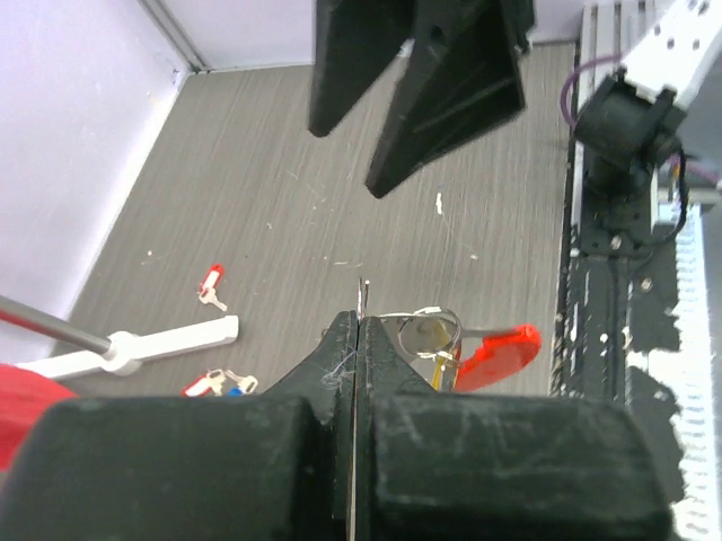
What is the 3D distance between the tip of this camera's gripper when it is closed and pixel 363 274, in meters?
0.42

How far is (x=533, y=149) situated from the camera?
571 millimetres

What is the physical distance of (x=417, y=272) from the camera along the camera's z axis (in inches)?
21.45

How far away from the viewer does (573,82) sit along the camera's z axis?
597 mm

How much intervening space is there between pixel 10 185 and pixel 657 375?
0.84 metres

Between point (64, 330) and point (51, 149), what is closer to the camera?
point (64, 330)

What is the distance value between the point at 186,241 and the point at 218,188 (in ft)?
0.33

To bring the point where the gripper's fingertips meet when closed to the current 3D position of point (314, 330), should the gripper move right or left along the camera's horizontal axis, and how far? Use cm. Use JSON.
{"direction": "left", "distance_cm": 5.6}

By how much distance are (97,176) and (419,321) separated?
0.77 meters

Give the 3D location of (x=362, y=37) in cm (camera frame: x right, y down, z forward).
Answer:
(0.1, -11.5, 21.4)

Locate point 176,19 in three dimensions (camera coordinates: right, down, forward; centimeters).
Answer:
(-34.5, -47.3, 81.7)

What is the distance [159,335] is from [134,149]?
39.6 centimetres

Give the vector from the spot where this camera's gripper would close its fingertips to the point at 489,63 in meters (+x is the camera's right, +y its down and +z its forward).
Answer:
(0.055, -0.104, 0.032)

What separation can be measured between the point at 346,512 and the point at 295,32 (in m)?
0.86

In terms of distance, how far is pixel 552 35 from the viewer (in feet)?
2.20

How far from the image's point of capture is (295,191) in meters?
0.66

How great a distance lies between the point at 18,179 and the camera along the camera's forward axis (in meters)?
0.63

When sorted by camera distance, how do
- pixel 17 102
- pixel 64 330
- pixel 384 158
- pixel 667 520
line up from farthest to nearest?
pixel 17 102 > pixel 64 330 > pixel 384 158 > pixel 667 520

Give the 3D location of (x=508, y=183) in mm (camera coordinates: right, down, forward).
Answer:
(187, -113, 561)

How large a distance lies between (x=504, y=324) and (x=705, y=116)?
0.35 metres

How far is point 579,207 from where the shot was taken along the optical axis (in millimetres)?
514

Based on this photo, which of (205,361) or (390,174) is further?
(205,361)

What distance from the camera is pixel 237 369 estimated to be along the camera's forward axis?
561mm

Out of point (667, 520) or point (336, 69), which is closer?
point (667, 520)

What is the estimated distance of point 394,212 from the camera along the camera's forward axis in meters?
0.59

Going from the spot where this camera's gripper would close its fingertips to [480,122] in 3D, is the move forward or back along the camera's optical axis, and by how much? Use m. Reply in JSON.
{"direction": "forward", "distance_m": 0.055}

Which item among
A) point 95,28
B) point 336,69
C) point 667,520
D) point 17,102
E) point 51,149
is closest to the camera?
point 667,520
